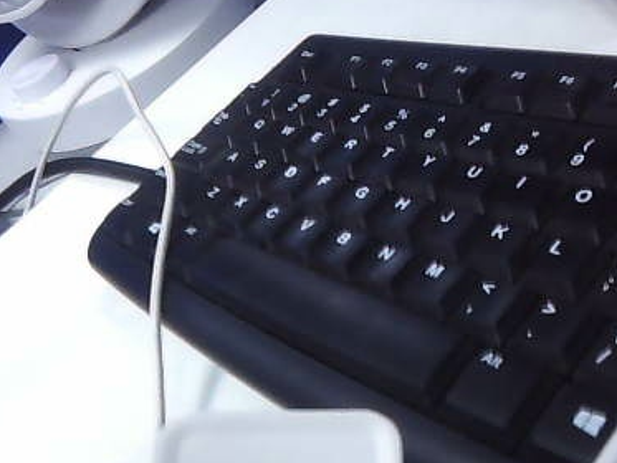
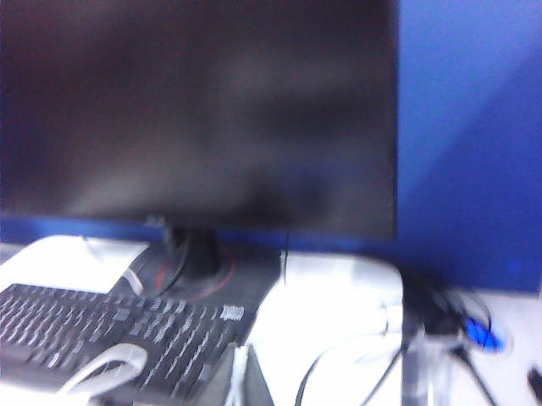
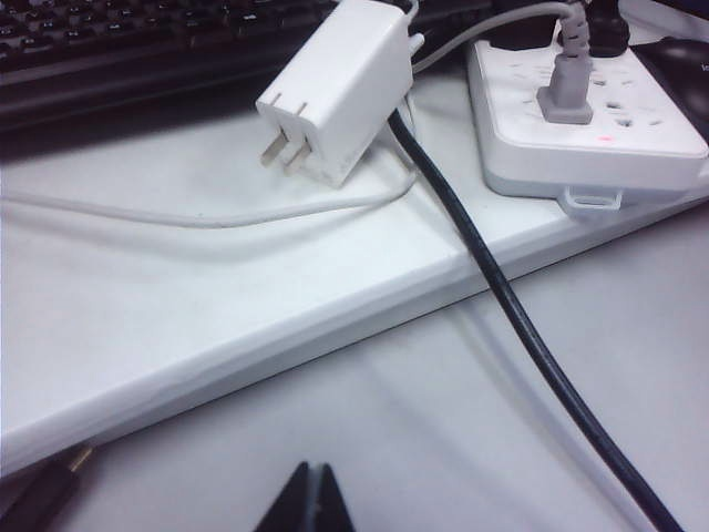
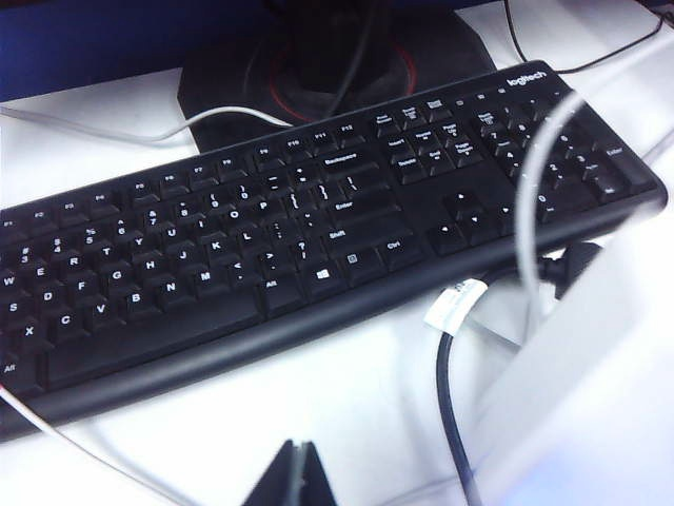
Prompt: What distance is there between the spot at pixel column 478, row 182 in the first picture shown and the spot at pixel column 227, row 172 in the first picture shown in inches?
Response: 4.4 in.

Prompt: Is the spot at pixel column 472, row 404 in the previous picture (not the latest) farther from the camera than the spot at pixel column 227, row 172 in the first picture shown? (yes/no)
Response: No.

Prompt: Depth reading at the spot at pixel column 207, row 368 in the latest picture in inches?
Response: 9.8 in.

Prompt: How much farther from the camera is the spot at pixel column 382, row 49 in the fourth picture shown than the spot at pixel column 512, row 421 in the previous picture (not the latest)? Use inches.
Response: 6.6 in.

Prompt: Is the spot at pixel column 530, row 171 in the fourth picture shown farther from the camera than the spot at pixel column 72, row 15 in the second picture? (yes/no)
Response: No.

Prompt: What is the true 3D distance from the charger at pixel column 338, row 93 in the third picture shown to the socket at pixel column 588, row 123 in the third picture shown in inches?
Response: 4.4 in.

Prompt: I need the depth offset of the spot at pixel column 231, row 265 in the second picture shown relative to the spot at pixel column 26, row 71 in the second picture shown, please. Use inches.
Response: 6.6 in.

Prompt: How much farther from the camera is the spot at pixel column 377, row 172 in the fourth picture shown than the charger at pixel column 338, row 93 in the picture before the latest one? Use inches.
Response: 4.1 in.

